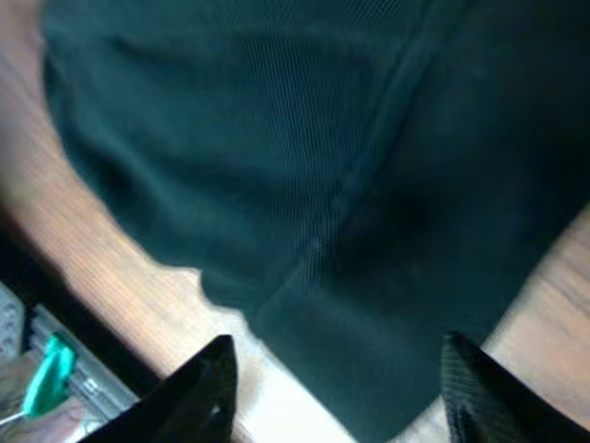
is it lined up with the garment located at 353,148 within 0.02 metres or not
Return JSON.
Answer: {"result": false}
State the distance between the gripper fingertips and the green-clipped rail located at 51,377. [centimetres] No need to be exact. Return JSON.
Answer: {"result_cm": 29}
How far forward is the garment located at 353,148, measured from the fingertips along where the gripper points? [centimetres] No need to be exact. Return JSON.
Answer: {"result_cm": 9}
